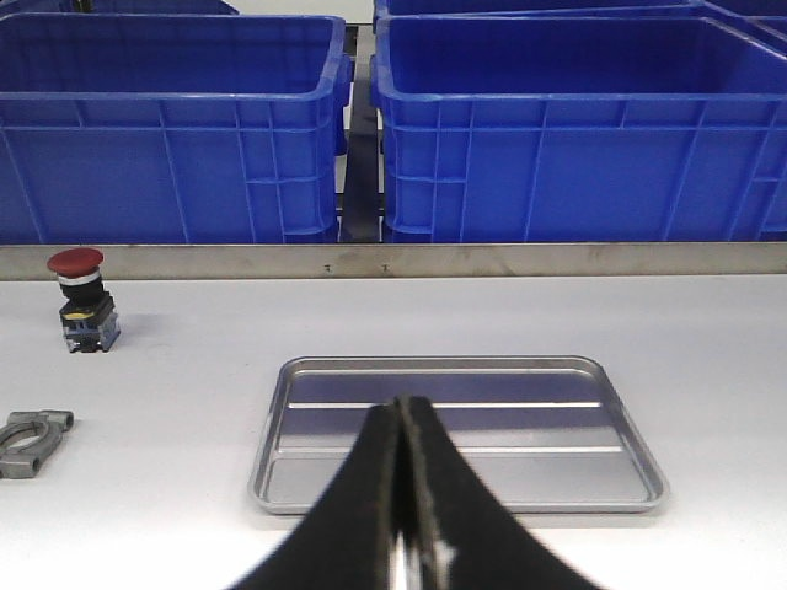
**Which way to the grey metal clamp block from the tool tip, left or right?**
left

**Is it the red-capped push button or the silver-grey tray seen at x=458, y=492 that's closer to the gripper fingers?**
the silver-grey tray

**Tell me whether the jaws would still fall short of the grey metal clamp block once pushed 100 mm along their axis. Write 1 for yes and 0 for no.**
1

